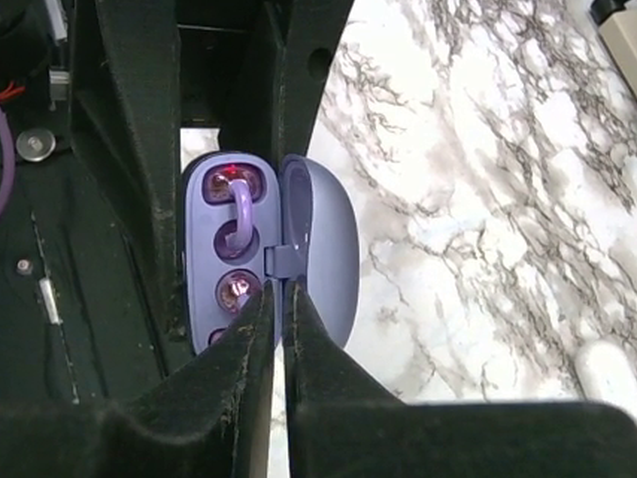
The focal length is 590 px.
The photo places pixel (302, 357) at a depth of 9.8 cm.
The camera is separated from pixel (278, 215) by 17.3 cm.
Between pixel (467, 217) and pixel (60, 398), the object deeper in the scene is pixel (467, 217).
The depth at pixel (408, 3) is 55.2 cm.
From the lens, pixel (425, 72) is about 53.0 cm away.
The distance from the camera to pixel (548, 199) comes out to 50.4 cm.
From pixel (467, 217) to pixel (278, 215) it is 34.6 cm.
